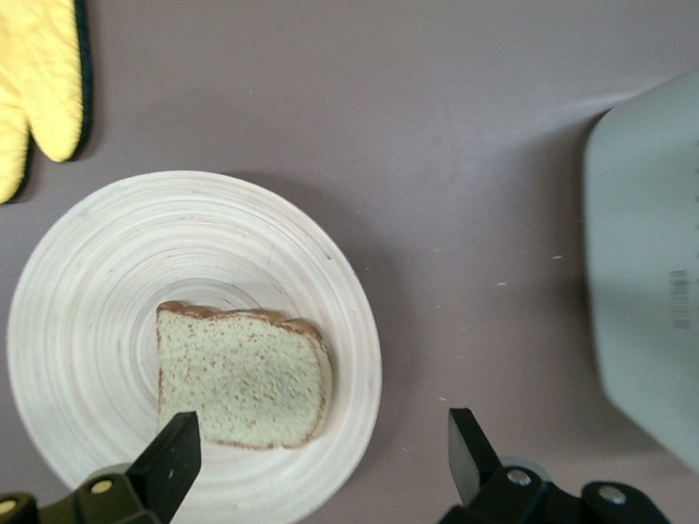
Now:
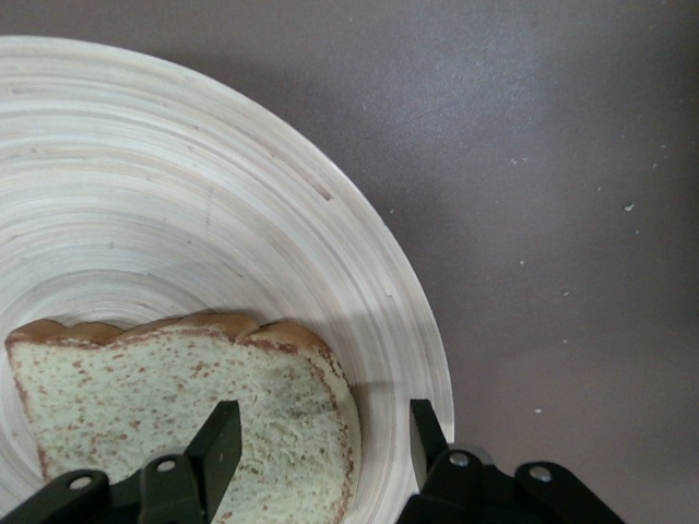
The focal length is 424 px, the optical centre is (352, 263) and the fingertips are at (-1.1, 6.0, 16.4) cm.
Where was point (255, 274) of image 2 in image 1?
[288, 292]
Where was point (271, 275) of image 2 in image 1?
[296, 293]
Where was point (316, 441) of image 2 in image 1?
[307, 384]
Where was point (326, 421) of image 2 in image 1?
[313, 374]
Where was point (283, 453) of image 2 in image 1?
[288, 389]
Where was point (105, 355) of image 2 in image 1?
[205, 323]
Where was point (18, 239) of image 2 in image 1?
[171, 257]
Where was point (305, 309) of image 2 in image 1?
[311, 313]
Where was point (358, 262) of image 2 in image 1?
[340, 292]
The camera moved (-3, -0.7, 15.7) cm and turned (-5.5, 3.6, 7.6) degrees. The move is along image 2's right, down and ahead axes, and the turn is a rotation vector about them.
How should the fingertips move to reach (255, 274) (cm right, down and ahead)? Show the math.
Match in image 1: (288, 292)
Lens distortion: small, but the parallax is too slight for a reliable depth
Depth by eye ≈ 17.5 cm
Right of the camera = (x - centre x) * depth / focal length = (255 - 352) * 17.5 / 424 = -4.0 cm
Down from the camera = (y - centre y) * depth / focal length = (274 - 263) * 17.5 / 424 = 0.5 cm
From the fingertips = (right, down, depth) - fingertips = (-4.0, 0.5, 17.5) - (-1.1, 6.0, 16.4) = (-2.9, -5.5, 1.1) cm
Between the fingers? no
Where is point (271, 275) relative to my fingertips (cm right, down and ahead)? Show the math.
Match in image 1: (296, 293)
Lens distortion: small, but the parallax is too slight for a reliable depth
Depth by eye ≈ 17.3 cm
Right of the camera = (x - centre x) * depth / focal length = (271 - 352) * 17.3 / 424 = -3.3 cm
Down from the camera = (y - centre y) * depth / focal length = (275 - 263) * 17.3 / 424 = 0.5 cm
From the fingertips = (right, down, depth) - fingertips = (-3.3, 0.5, 17.3) - (-1.1, 6.0, 16.4) = (-2.2, -5.5, 0.9) cm
Between the fingers? no
